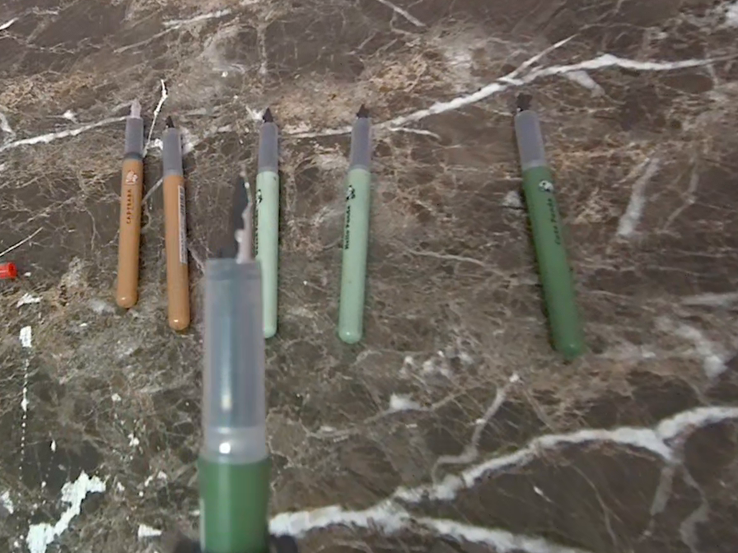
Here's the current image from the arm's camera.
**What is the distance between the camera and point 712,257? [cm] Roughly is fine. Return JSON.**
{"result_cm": 28}

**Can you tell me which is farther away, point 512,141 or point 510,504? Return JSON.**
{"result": "point 512,141"}

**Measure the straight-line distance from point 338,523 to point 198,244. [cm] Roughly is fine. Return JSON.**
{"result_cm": 14}

